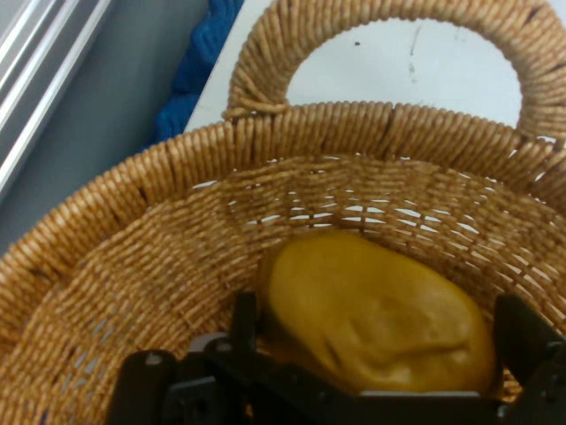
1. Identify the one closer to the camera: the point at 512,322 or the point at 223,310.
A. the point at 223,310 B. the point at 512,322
B
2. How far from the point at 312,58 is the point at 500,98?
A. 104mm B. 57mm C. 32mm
A
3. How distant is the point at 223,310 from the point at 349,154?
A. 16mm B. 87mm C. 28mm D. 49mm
B
